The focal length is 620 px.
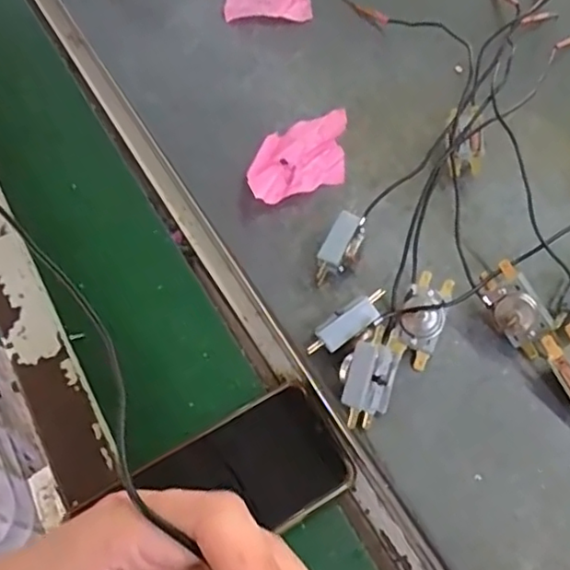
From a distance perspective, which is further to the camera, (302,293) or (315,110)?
(315,110)

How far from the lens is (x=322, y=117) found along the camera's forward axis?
0.479 metres

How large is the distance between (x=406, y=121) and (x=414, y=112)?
0.039 feet

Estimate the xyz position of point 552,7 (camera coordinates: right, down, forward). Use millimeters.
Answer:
(235, -244, 521)

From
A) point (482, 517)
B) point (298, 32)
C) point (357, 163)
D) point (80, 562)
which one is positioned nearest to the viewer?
point (80, 562)

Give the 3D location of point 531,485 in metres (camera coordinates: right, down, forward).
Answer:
(0.137, 0.112, 0.340)

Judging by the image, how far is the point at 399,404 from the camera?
373mm

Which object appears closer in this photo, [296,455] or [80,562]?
[80,562]

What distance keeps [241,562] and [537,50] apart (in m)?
0.524

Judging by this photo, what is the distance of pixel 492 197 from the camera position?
44.9 centimetres

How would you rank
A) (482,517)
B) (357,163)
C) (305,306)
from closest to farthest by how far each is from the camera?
1. (482,517)
2. (305,306)
3. (357,163)

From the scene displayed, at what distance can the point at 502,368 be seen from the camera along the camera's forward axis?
377 mm

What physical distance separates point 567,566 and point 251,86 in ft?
1.363

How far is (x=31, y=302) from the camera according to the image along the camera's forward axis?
1.563ft

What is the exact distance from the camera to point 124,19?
1.966ft

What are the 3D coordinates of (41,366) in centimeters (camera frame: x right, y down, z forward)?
(-16.7, 5.6, 44.9)

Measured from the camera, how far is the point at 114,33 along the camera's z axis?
0.582m

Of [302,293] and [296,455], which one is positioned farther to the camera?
[296,455]

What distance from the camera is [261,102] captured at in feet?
1.681

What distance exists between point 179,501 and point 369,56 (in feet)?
1.456

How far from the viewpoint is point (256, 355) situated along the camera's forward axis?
0.435 meters

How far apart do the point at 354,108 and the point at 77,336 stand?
0.903ft

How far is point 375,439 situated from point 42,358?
9.42 inches
